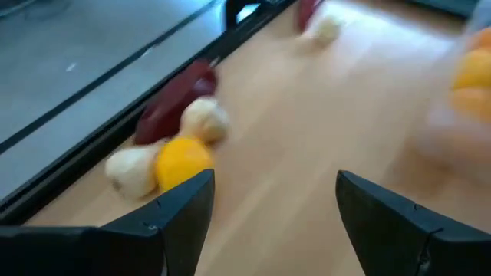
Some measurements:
| the yellow lemon at (182, 159) left or right of hand | left |
| the yellow lemon at (182, 159) approach depth from the fingertips (m) | 0.092 |
